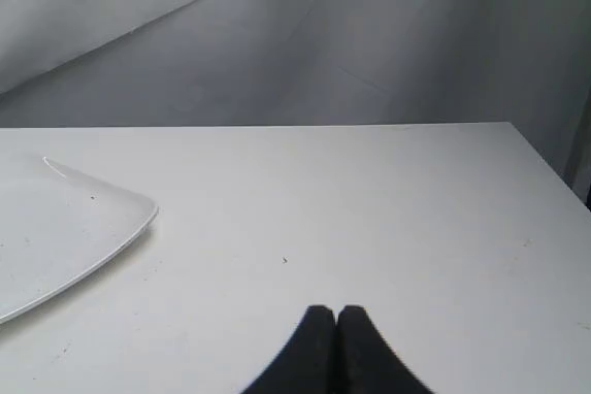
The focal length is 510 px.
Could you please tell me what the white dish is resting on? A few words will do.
On the white table
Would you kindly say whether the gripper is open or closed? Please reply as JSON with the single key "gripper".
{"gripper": "closed"}
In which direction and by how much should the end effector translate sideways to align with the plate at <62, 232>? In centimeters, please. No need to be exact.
left by 23
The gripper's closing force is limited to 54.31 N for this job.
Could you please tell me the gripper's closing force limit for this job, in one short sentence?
The closing force limit is 54.31 N.
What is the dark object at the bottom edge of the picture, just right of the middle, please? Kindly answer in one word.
Gripper
